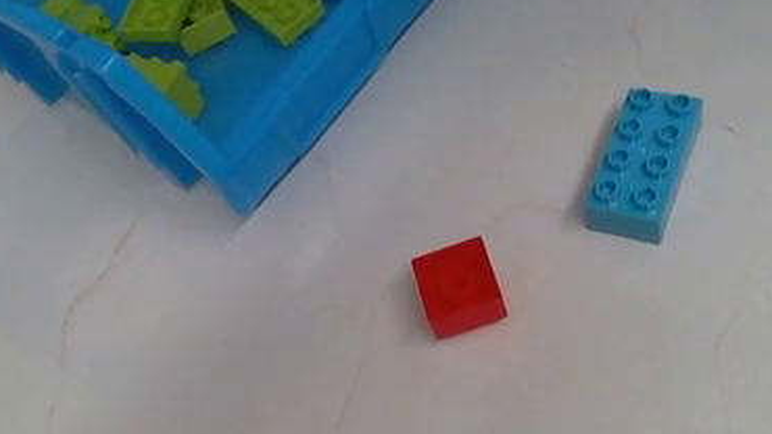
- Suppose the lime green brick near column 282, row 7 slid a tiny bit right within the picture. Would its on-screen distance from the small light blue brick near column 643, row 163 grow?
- No.
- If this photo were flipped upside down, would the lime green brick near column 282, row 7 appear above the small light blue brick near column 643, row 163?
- No.
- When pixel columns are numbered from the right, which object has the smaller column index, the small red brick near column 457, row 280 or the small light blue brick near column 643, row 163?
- The small light blue brick.
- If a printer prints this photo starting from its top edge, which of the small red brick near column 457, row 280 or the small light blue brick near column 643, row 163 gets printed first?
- The small light blue brick.
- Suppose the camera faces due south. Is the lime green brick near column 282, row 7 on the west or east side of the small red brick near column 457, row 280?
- East.
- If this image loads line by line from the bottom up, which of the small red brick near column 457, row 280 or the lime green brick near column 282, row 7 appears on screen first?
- The small red brick.
